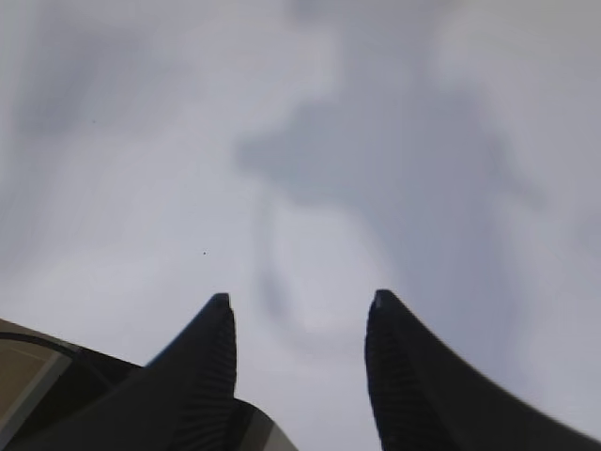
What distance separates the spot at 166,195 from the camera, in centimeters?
~30.0cm

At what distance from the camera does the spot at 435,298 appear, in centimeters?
~28.5cm

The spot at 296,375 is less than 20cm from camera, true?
No

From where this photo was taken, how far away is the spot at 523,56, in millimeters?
~278mm

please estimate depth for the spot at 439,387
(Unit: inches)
~3.0in

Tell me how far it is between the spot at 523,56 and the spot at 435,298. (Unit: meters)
~0.155m

